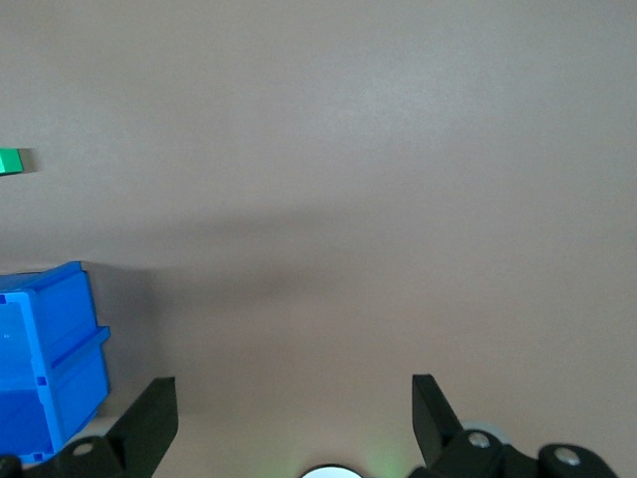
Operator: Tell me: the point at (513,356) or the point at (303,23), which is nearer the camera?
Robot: Should be the point at (303,23).
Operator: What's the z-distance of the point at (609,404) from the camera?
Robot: Roughly 657 millimetres.
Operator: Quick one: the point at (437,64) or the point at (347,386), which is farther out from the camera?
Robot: The point at (347,386) is more distant.
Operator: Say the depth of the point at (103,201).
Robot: That's 621 millimetres.
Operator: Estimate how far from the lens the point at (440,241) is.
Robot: I'd say 612 millimetres.
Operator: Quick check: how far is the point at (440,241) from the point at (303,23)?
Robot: Just about 372 millimetres.
